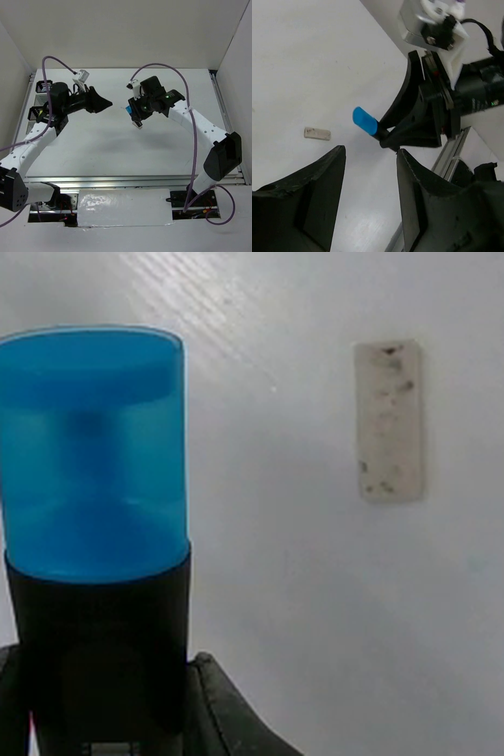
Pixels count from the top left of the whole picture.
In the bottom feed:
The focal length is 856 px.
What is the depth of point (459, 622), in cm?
31.0
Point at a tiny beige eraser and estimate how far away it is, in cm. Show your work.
Location: (390, 420)
Edges: (387, 343), (393, 503)
Size in the image = √((393 − 387)² + (503 − 343)²) = 160 px
Actual size ≈ 5.5 cm
Depth = focal length × actual size ÷ size in the image = 856 × 5.5 ÷ 160 = 29.4 cm
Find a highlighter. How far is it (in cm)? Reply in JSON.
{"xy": [85, 479], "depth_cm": 11.3}
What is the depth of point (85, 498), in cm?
11.4
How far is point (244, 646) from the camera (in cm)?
32.7
